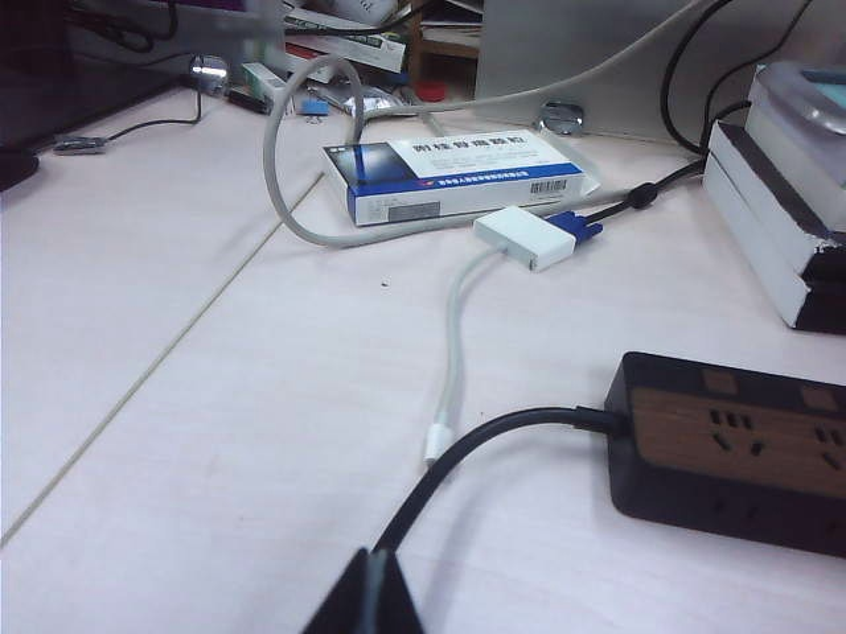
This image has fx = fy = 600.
[INFO] the white adapter at (536, 243) measured length: 0.06 meters.
